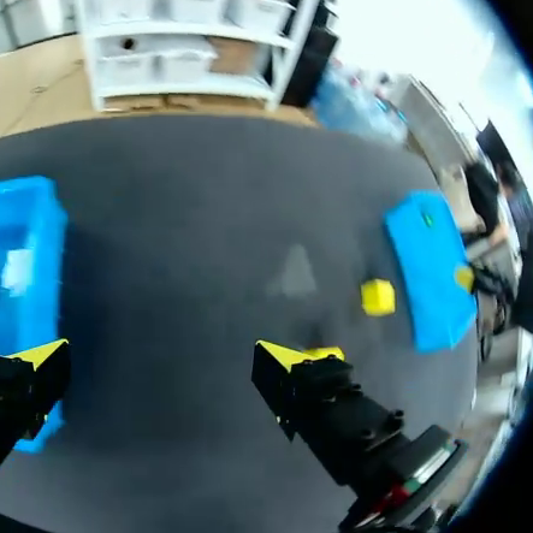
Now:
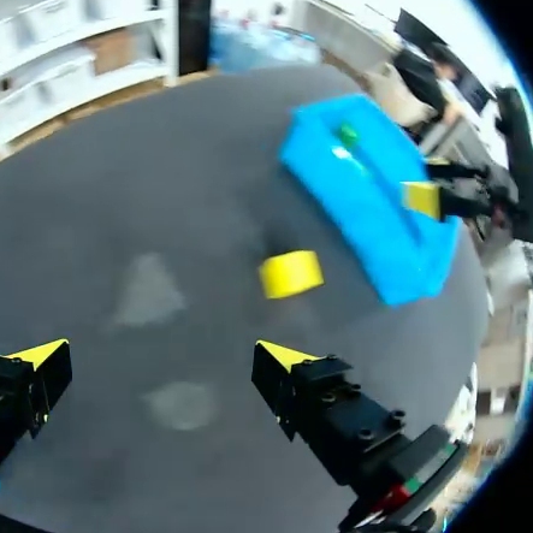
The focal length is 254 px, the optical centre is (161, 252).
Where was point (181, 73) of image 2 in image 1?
[281, 103]
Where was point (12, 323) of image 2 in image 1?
[173, 256]
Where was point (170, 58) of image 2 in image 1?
[279, 86]
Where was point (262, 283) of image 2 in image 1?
[358, 297]
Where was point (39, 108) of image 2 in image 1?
[147, 79]
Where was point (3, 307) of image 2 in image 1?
[165, 238]
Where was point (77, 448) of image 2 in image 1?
[196, 390]
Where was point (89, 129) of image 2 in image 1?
[263, 130]
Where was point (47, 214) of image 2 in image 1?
[226, 180]
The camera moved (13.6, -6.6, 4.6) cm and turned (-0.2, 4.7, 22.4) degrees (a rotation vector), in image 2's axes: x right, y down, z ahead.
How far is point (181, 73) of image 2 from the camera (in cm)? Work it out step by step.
Same point in image 1: (281, 103)
Lens distortion: too large to triangulate
Estimated depth ≈ 139.2 cm
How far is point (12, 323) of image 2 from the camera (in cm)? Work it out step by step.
Same point in image 1: (173, 256)
Lens distortion: too large to triangulate
Estimated depth ≈ 20.8 cm
